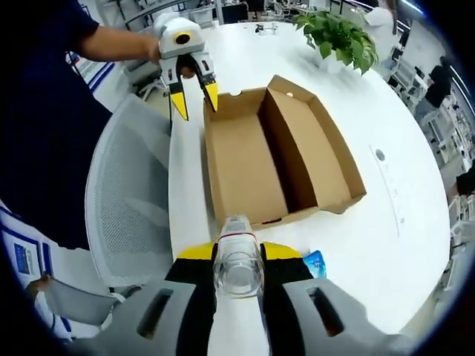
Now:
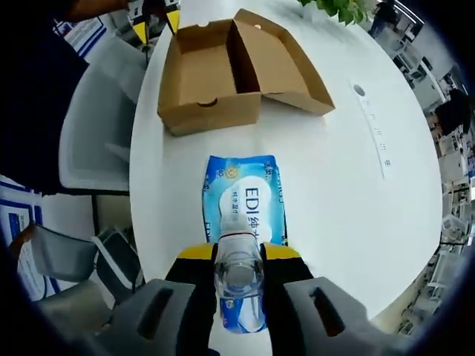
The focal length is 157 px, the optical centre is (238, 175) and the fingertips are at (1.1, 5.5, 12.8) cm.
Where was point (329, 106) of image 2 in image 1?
[362, 195]
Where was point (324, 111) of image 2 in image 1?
[358, 200]
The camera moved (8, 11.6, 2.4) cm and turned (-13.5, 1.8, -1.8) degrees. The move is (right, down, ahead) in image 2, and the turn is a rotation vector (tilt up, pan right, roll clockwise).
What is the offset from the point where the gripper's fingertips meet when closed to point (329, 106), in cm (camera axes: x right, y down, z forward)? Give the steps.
Match in image 1: (362, 195)
Lens distortion: too large to triangulate
Depth by eye ≈ 22.6 cm
Right of the camera ≈ 16.3 cm
Down from the camera ≈ -12.4 cm
From the fingertips = (right, down, depth) − fingertips = (16.3, -12.4, 22.6) − (1.1, 5.5, 12.8) = (15.2, -17.9, 9.8) cm
Would closing now pinch that exact spot? no
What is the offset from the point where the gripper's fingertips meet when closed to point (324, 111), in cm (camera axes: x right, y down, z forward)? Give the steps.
Match in image 1: (358, 200)
Lens distortion: too large to triangulate
Depth by eye ≈ 24.7 cm
Right of the camera ≈ 16.5 cm
Down from the camera ≈ -12.1 cm
From the fingertips = (right, down, depth) − fingertips = (16.5, -12.1, 24.7) − (1.1, 5.5, 12.8) = (15.4, -17.6, 11.9) cm
Would closing now pinch that exact spot? no
